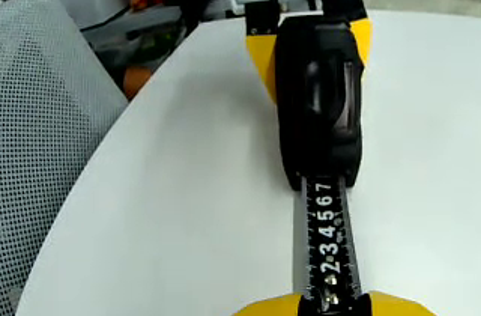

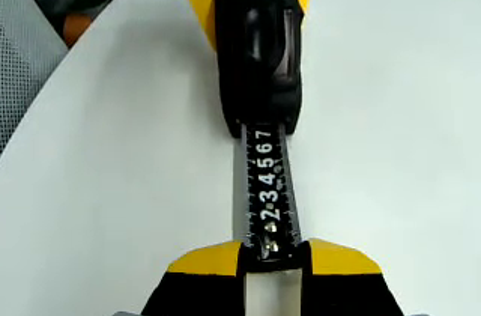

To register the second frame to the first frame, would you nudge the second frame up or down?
down
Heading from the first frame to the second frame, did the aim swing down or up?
down
